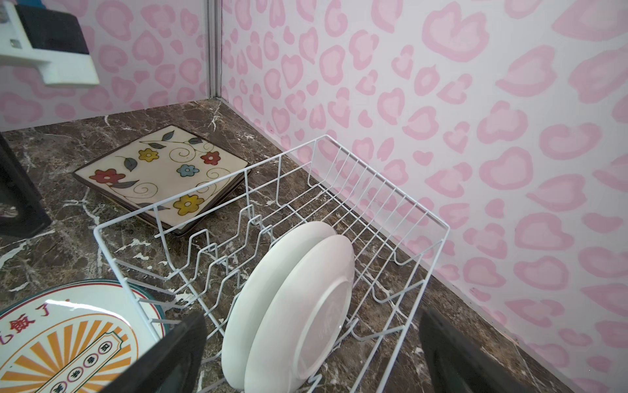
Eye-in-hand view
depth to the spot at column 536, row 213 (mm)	378
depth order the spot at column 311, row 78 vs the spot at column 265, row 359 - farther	spot at column 311, row 78
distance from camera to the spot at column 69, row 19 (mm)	160
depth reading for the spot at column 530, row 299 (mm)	434
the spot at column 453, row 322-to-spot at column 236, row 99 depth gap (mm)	292
